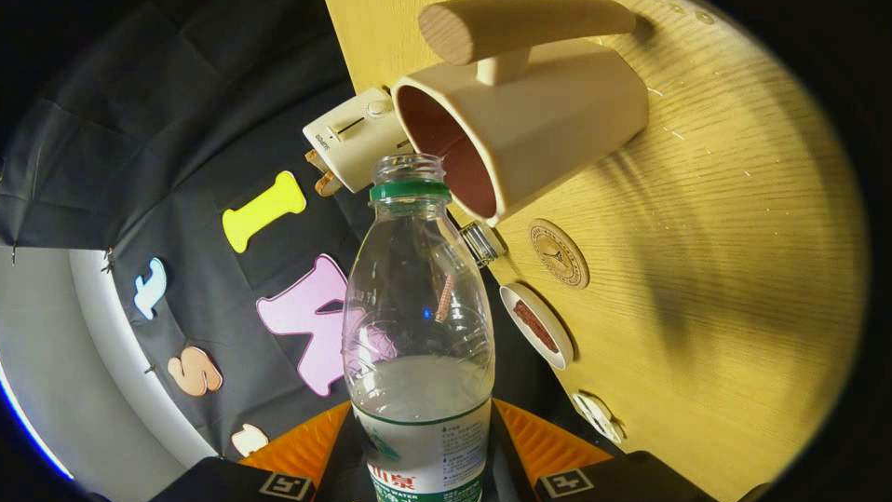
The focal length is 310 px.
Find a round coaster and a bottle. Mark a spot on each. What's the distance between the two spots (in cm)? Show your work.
Round coaster: at (555, 247), depth ≈ 34.6 cm
Bottle: at (418, 340), depth ≈ 10.0 cm
Offset in the image plane ≈ 16.8 cm
Depth offset = 34.6 − 10.0 = 24.6 cm
Total distance = √(offset in the image plane² + depth offset²) = √(16.8² + 24.6²) = 29.8 cm
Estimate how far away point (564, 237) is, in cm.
31.5
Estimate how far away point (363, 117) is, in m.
0.387
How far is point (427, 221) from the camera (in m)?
0.108
